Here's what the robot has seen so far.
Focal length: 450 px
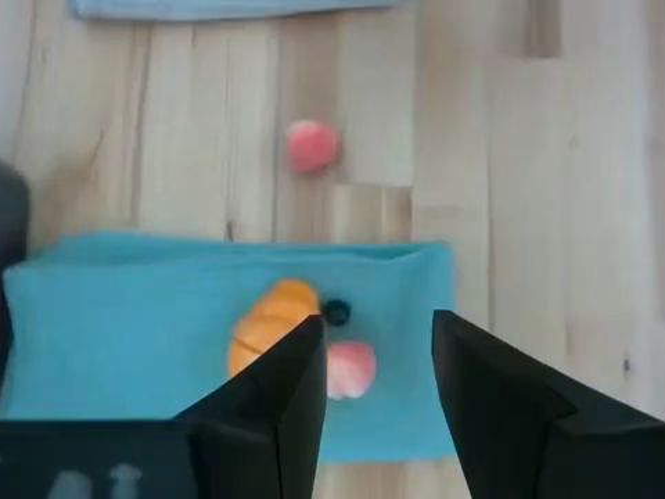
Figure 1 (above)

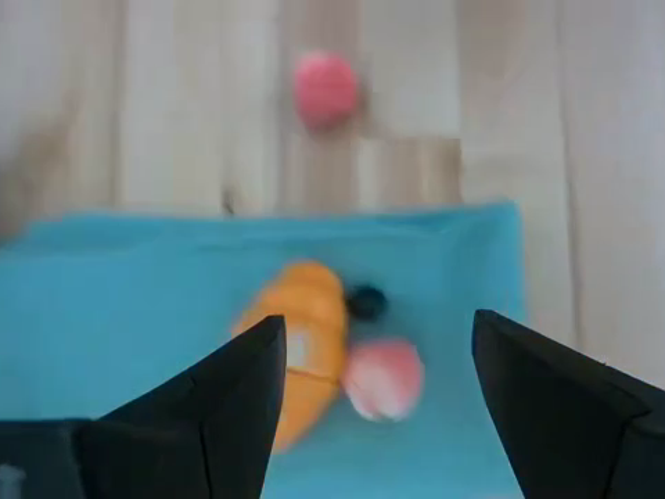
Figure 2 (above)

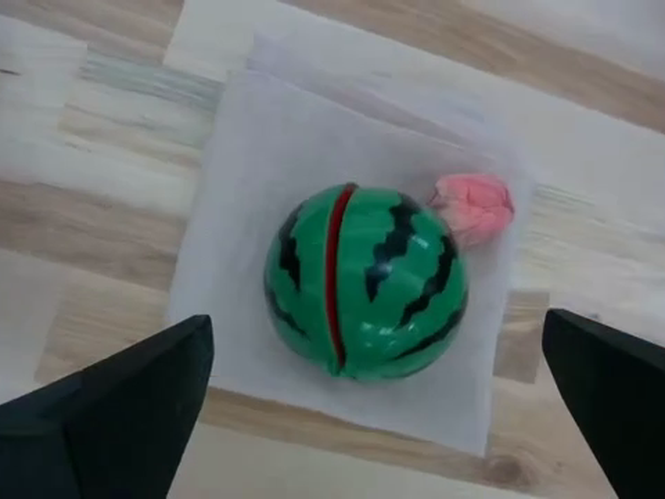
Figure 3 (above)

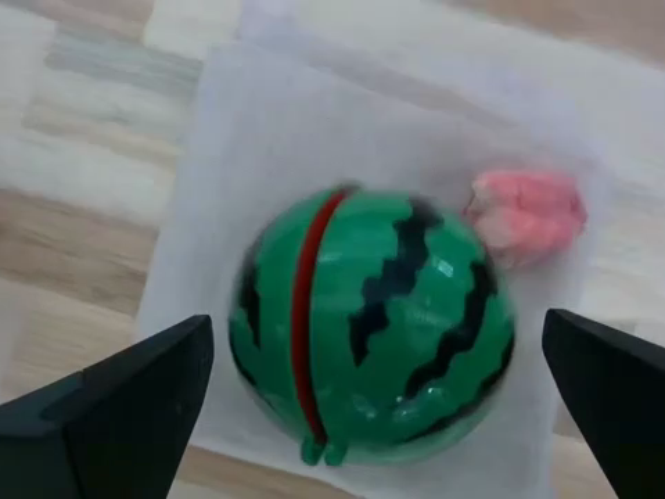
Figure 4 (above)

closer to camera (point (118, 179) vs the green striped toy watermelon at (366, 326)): green striped toy watermelon at (366, 326)
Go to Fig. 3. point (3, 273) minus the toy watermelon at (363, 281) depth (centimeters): 5.2
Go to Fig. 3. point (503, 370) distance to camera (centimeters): 19.0
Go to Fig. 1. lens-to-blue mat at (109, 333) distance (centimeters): 23.3
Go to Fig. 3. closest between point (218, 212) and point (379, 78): point (218, 212)
